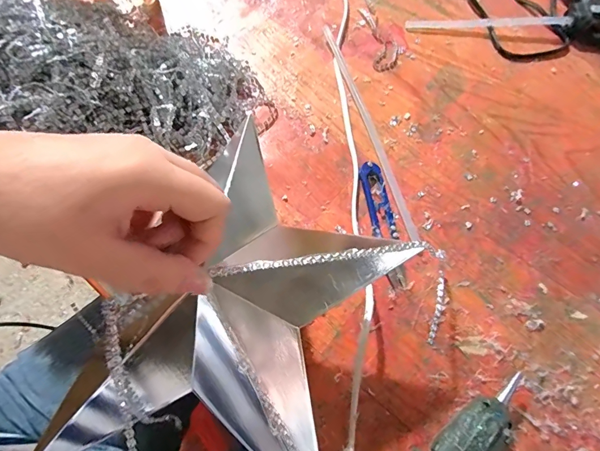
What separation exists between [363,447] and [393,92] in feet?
1.083

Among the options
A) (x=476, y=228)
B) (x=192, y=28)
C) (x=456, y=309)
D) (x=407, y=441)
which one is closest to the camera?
(x=407, y=441)

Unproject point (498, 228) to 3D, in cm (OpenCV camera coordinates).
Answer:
(17.9, 0.3, 32.6)

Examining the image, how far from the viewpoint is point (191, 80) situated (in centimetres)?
33.3

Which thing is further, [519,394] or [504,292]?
[504,292]

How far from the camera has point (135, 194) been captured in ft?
0.531

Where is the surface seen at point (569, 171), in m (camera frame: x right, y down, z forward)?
(0.258, -0.051, 0.348)

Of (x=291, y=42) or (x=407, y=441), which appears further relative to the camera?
(x=291, y=42)

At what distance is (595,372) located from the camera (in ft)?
0.920

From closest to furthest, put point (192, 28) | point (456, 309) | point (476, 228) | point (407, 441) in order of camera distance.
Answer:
1. point (407, 441)
2. point (456, 309)
3. point (476, 228)
4. point (192, 28)

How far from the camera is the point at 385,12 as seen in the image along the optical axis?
431mm

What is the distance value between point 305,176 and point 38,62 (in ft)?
0.798

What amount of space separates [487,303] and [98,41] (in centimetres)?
39.2

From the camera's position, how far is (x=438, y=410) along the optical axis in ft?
0.885

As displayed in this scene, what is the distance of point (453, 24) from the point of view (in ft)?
1.376

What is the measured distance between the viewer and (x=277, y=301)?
216mm

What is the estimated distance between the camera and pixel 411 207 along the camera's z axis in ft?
1.090

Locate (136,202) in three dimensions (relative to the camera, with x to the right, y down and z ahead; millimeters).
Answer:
(-74, -10, 164)

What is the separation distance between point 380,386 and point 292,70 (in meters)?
0.323

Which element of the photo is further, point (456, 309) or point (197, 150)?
point (197, 150)

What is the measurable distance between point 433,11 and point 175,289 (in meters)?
0.442

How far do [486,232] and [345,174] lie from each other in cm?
13.7

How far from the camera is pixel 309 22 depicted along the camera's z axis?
0.426 meters
